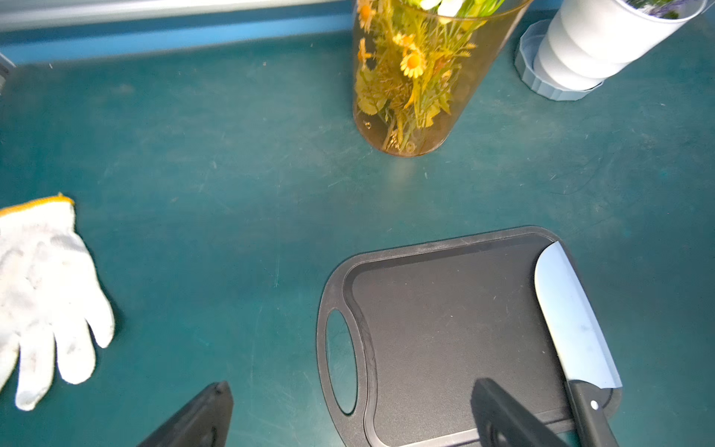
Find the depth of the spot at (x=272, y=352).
26.3 centimeters.

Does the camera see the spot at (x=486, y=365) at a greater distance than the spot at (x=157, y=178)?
No.

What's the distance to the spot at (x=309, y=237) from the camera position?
29.9 centimeters.

